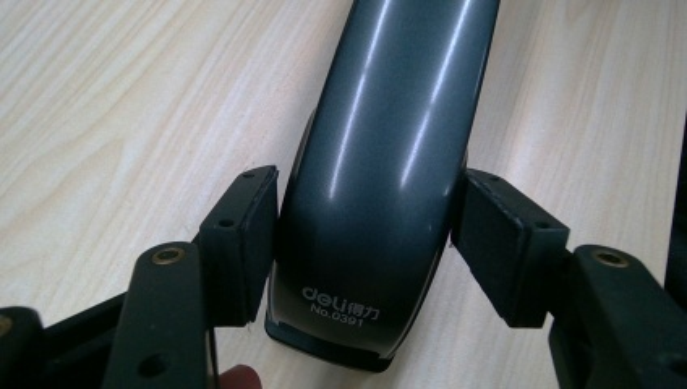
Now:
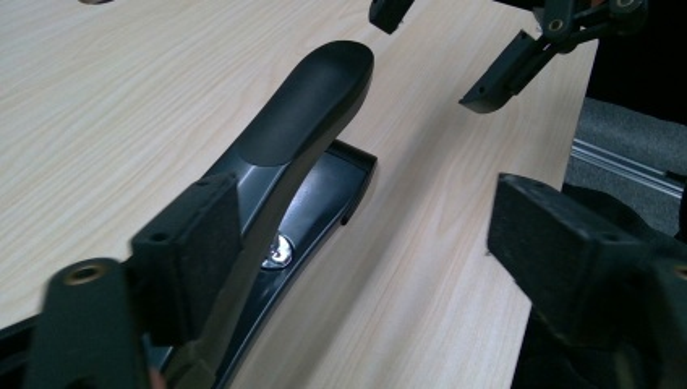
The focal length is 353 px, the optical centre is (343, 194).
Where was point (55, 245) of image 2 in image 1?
[97, 75]
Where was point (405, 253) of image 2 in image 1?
[533, 50]
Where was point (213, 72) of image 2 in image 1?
out of view
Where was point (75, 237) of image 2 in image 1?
[118, 64]
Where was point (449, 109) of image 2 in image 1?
out of view
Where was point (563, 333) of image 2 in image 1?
on the gripper
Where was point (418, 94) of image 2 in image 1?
out of view
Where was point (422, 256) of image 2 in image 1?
[553, 52]
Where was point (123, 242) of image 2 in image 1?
[183, 64]
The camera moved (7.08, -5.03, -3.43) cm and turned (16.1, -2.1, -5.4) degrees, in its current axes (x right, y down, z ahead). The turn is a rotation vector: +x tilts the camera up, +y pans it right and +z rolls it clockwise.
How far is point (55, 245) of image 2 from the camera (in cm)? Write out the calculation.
In image 1: (97, 75)
Lens distortion: small
Corrected for the turn = (97, 75) rotated by (-16.1, 2.1, 5.4) degrees = (136, 160)
Disparity in y = 160 - 245 = -85 px
Pixels from centre = 160 - 194 = -34 px
Depth = (focal length * move down - pixels from centre * move ahead) / disparity = (353 * (-5.03) - (-34) * (-3.43)) / (-85) = (-1775.59 - 116.62) / (-85) = -1892.21 / (-85) = 22.3 cm
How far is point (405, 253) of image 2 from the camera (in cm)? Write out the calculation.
In image 1: (533, 50)
Lens distortion: small
Corrected for the turn = (533, 50) rotated by (-16.1, 2.1, 5.4) degrees = (545, 172)
Disparity in x = 545 - 405 = 140 px
Pixels from centre = 545 - 343 = 202 px
Depth = (focal length * move right - pixels from centre * move ahead) / disparity = (353 * 7.08 - 202 * (-3.43)) / 140 = (2499.24 - (-692.86)) / 140 = 3192.1 / 140 = 22.8 cm
